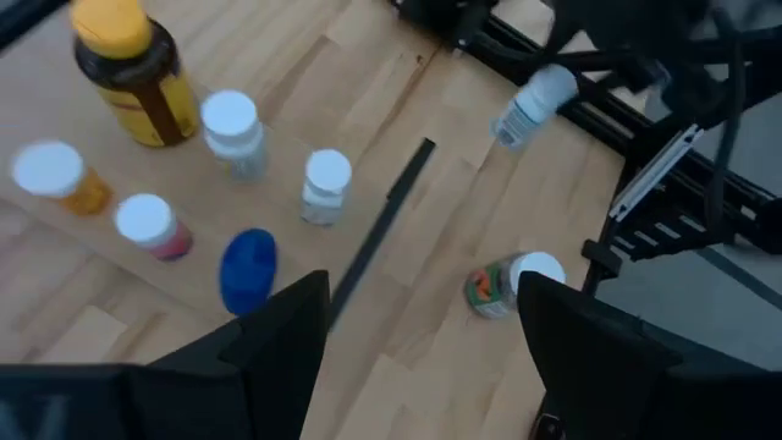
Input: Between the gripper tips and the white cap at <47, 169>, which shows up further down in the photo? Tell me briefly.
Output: The gripper tips are further down in the photo.
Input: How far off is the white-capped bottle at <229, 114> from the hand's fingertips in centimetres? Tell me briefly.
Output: About 28.1 cm from the white-capped bottle at <229, 114>.
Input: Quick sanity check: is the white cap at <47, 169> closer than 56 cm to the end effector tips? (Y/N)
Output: Y
